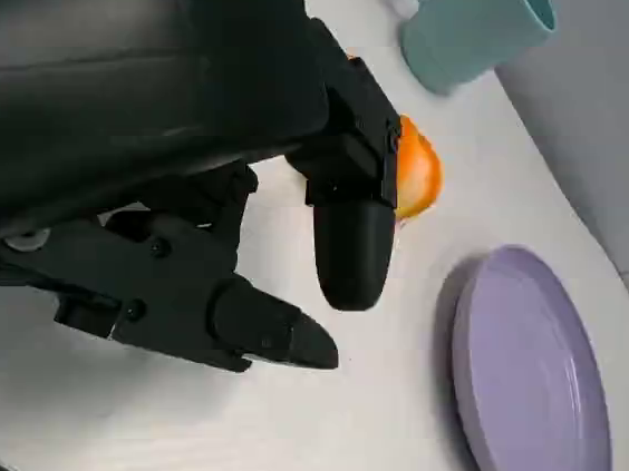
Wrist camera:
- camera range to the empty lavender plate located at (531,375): 31.9 cm
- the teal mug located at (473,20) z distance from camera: 29.9 cm
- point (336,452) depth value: 19.6 cm
